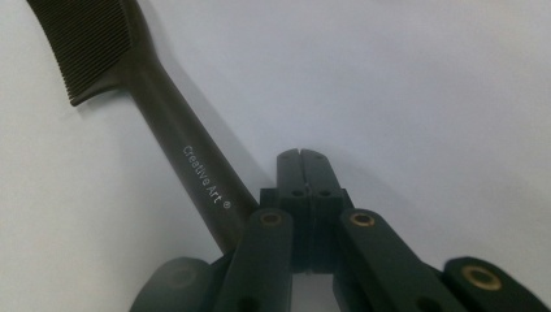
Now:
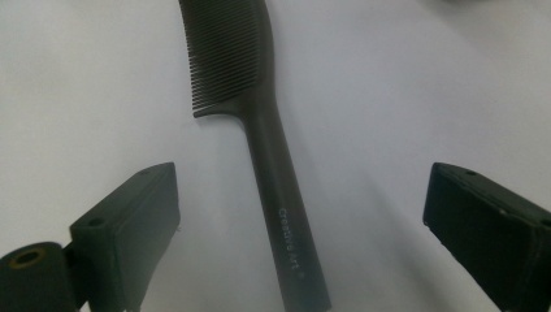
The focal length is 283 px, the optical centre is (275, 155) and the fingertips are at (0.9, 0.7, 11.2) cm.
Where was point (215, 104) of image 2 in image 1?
[91, 83]
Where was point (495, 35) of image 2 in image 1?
out of view
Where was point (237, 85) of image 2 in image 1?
[110, 56]
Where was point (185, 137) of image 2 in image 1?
[69, 129]
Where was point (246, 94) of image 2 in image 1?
[122, 59]
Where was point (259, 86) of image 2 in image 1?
[135, 46]
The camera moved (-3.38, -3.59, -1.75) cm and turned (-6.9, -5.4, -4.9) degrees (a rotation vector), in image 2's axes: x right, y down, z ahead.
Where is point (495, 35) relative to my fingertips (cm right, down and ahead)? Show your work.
Match in image 1: out of view, so can't triangulate
Depth by eye ≈ 14.4 cm
Right of the camera = (x − centre x) × depth ÷ focal length = (495 − 275) × 14.4 ÷ 283 = 11.2 cm
Down from the camera = (y − centre y) × depth ÷ focal length = (35 − 155) × 14.4 ÷ 283 = -6.1 cm
From the fingertips = (right, down, depth) − fingertips = (11.2, -6.1, 14.4) − (0.9, 0.7, 11.2) = (10.3, -6.8, 3.2) cm
Between the fingers? no
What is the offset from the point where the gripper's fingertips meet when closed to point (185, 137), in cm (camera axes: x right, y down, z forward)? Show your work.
Match in image 1: (69, 129)
Lens distortion: small
Corrected for the turn = (69, 129) rotated by (6.9, 5.4, 4.9) degrees = (108, 81)
Parallax in x = 108 − 185 = -77 px
Pixels from centre = 108 − 275 = -167 px
Depth = (focal length × move right − pixels from centre × move ahead) ÷ parallax = (283 × (-3.38) − (-167) × (-1.75)) ÷ (-77) = (-956.54 − 292.25) ÷ (-77) = -1248.79 ÷ (-77) = 16.2 cm
Right of the camera = (x − centre x) × depth ÷ focal length = (185 − 275) × 16.2 ÷ 283 = -5.2 cm
Down from the camera = (y − centre y) × depth ÷ focal length = (137 − 155) × 16.2 ÷ 283 = -1.0 cm
From the fingertips = (right, down, depth) − fingertips = (-5.2, -1.0, 16.2) − (0.9, 0.7, 11.2) = (-6.1, -1.7, 5.0) cm
Between the fingers? no
